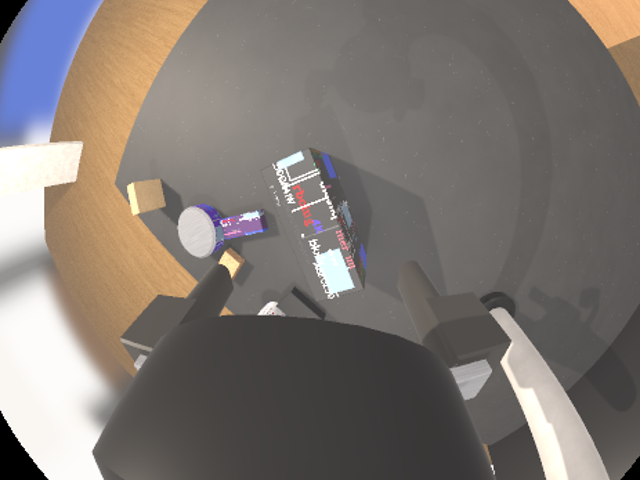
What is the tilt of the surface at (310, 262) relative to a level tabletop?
0 deg
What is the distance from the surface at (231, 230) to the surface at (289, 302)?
14.2 cm
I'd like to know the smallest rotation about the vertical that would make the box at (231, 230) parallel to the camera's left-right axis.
14 deg
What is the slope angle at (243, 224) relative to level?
0 deg
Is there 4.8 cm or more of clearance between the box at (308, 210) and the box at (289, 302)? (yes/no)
yes
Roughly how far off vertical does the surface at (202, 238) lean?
90 deg
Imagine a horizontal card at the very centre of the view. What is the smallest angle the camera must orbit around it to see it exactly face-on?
21 deg
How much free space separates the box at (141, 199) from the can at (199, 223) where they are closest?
6.7 cm
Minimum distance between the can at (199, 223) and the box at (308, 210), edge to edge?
14.3 cm
